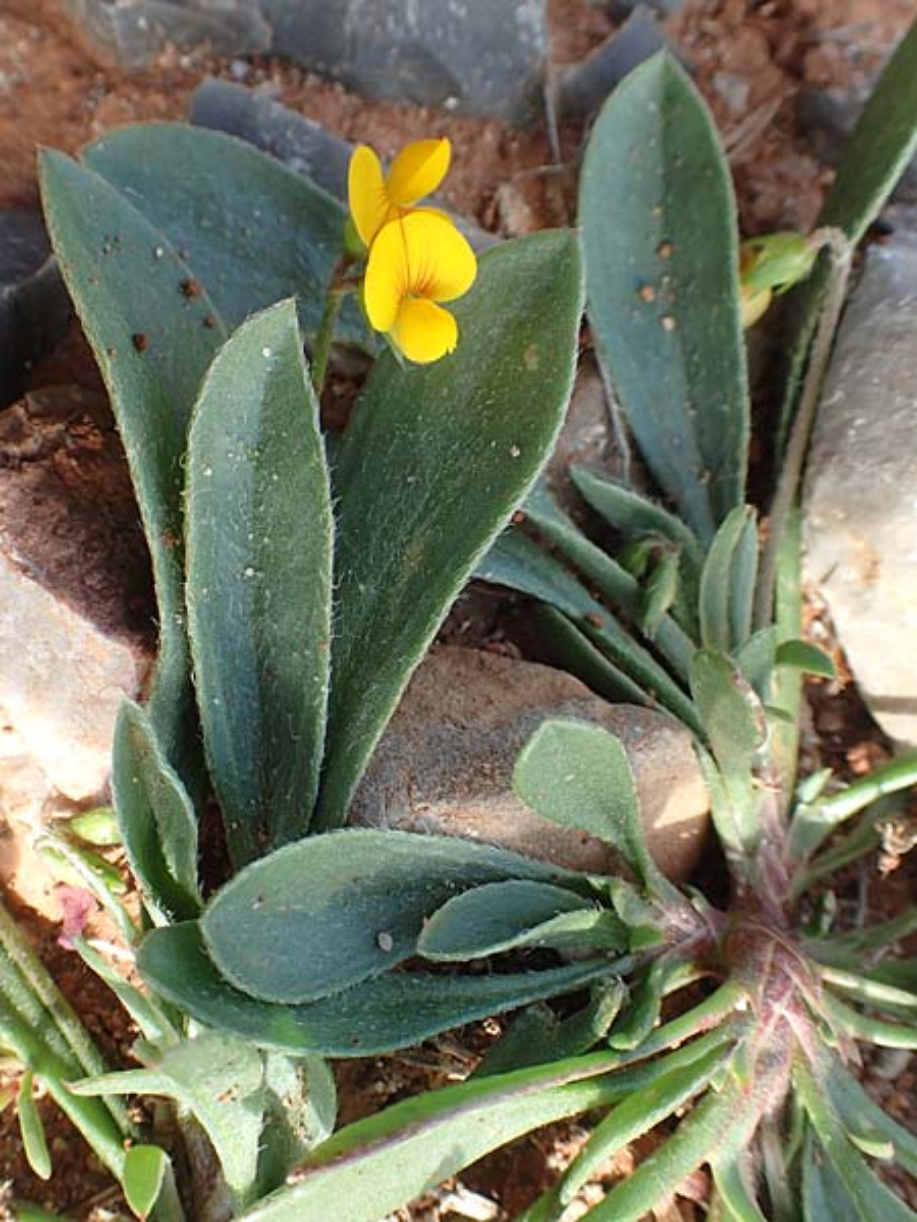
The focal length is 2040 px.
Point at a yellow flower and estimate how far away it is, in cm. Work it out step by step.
Position in the image: (418, 284)
Endpoints: (412, 359), (422, 210)
Size in pixels = √((422 - 412)² + (359 - 210)²) = 149 px
Actual size ≈ 1.2 cm
Distance = focal length × actual size / size in pixels = 2040 × 1.2 / 149 = 16.4 cm
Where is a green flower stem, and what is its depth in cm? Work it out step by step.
Position in the image: (803, 420)
Endpoints: (759, 624), (844, 237)
Size in pixels = √((844 - 759)² + (624 - 237)²) = 396 px
Actual size ≈ 3.8 cm
Distance = focal length × actual size / size in pixels = 2040 × 3.8 / 396 = 19.6 cm
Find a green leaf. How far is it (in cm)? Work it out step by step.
Position in the image: (139, 379)
Endpoints: (90, 172), (182, 770)
Size in pixels = √((182 - 90)² + (770 - 172)²) = 605 px
Actual size ≈ 4.9 cm
Distance = focal length × actual size / size in pixels = 2040 × 4.9 / 605 = 16.5 cm
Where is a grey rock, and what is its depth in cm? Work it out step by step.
Position in the image: (486, 746)
Endpoints: (384, 738), (706, 799)
Size in pixels = √((706 - 384)² + (799 - 738)²) = 328 px
Actual size ≈ 2.8 cm
Distance = focal length × actual size / size in pixels = 2040 × 2.8 / 328 = 17.4 cm
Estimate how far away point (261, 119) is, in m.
0.192
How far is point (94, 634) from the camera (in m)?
0.166
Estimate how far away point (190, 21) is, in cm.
19.9
